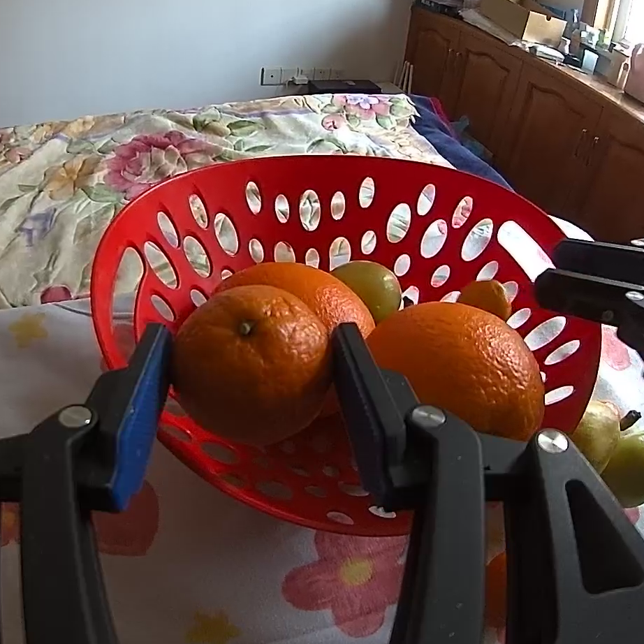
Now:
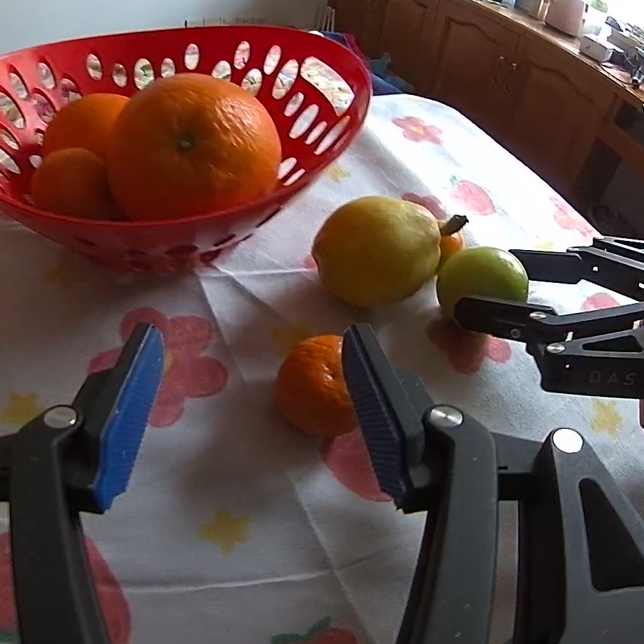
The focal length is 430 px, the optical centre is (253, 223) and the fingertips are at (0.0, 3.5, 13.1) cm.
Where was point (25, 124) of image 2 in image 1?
[178, 284]
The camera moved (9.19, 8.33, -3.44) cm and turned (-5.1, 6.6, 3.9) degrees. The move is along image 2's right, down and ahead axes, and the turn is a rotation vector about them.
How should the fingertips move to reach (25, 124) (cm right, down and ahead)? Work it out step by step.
Match in image 1: (178, 284)
Lens distortion: too large to triangulate
Depth by eye ≈ 26.1 cm
Right of the camera ≈ -15.7 cm
Down from the camera ≈ -6.8 cm
Offset = (right, down, depth) − fingertips = (-15.7, -6.8, 26.1) − (0.0, 3.5, 13.1) = (-15.7, -10.3, 13.0) cm
Is that point where the fingertips would close? no
